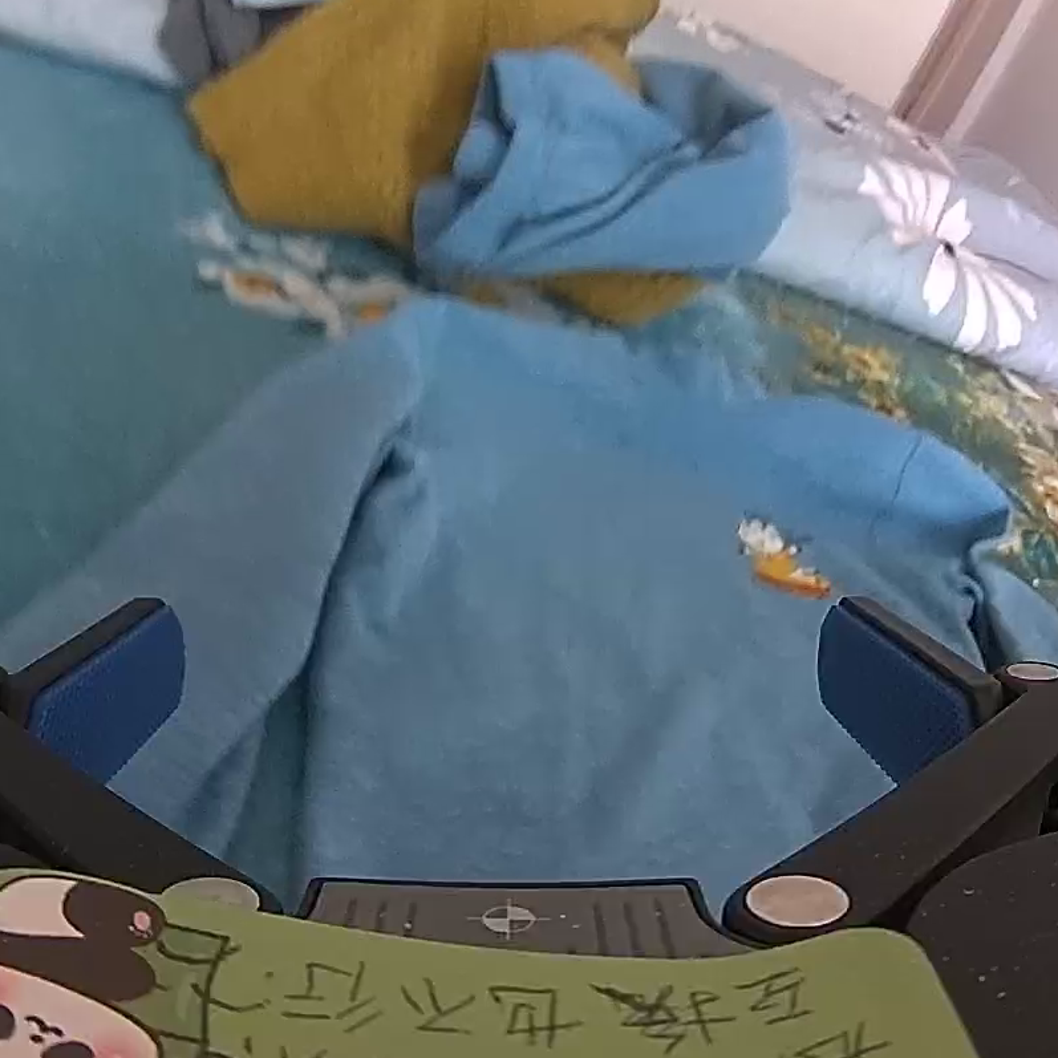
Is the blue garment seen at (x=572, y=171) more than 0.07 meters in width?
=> yes
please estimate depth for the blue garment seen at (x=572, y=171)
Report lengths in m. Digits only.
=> 0.491
